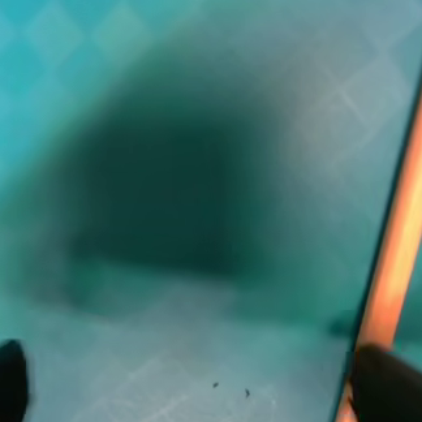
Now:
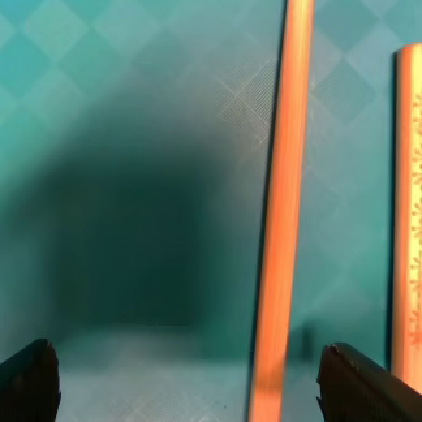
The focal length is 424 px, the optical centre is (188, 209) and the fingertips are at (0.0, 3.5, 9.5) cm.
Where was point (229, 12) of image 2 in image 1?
out of view
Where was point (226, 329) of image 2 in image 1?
[318, 293]
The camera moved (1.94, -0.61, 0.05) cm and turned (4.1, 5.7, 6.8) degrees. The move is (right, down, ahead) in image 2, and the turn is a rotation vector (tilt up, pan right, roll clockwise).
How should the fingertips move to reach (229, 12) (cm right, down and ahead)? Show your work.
In image 1: out of view, so can't triangulate
Depth: about 10.3 cm
Right of the camera = (x - centre x) * depth / focal length = (229 - 188) * 10.3 / 424 = 1.0 cm
Down from the camera = (y - centre y) * depth / focal length = (12 - 209) * 10.3 / 424 = -4.8 cm
Offset = (right, down, depth) - fingertips = (1.0, -4.8, 10.3) - (0.0, 3.5, 9.5) = (1.0, -8.3, 0.8) cm
Would closing now pinch that exact spot? no
